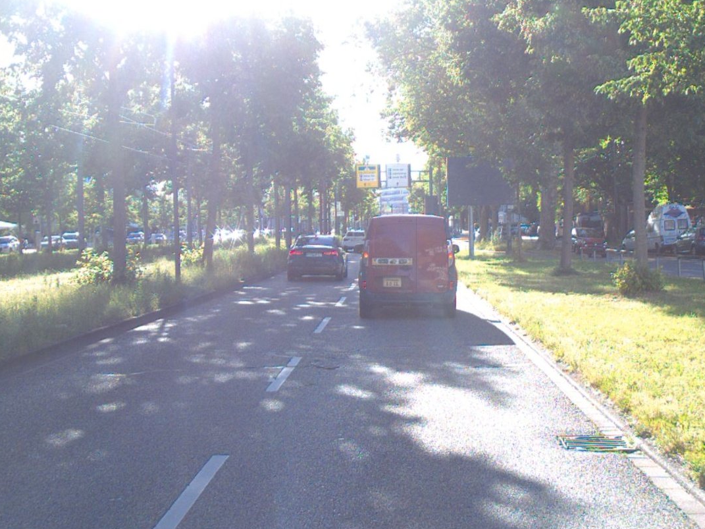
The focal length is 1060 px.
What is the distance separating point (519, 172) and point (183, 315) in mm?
24851

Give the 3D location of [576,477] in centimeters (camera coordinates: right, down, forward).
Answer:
(145, 131, 685)

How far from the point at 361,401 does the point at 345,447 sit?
207 centimetres

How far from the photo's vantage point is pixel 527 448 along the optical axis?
7.64 metres

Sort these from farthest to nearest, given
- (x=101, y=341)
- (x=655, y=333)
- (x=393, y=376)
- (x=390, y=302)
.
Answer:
1. (x=390, y=302)
2. (x=101, y=341)
3. (x=655, y=333)
4. (x=393, y=376)

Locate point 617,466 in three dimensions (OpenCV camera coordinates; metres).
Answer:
(1.79, 1.30, 7.12)

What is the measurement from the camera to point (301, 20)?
29.8 m

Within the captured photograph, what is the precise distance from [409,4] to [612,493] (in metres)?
44.3

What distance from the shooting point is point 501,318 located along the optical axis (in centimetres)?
1876

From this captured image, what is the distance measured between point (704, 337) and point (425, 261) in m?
5.97

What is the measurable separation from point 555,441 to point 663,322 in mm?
7717

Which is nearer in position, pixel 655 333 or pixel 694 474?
pixel 694 474

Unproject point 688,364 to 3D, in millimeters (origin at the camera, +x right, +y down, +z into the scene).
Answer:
(3540, 1011, 11050)

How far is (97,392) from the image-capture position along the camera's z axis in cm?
1059

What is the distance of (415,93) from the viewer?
5508 centimetres

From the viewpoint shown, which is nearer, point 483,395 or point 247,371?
point 483,395

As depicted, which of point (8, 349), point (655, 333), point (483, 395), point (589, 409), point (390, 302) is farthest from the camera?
point (390, 302)

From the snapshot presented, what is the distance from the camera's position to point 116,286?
20.2 meters

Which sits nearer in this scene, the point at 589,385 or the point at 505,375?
the point at 589,385

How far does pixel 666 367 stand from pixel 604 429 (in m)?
2.36

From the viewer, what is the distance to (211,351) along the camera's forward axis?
14.0 m

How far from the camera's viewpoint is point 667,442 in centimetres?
744

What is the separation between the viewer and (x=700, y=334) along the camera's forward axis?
13.3 meters
